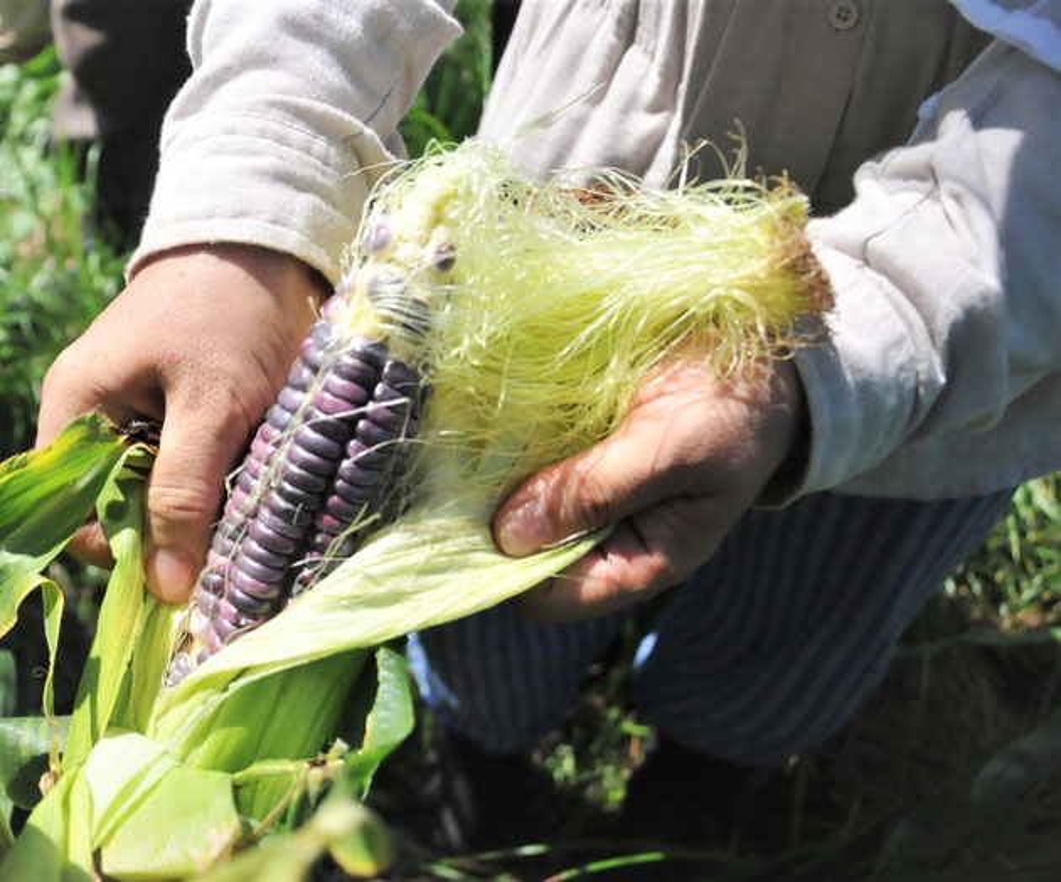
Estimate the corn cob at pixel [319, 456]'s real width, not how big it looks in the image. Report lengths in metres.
approx. 0.048 m

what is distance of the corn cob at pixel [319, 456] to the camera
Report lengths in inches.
approx. 19.2 in

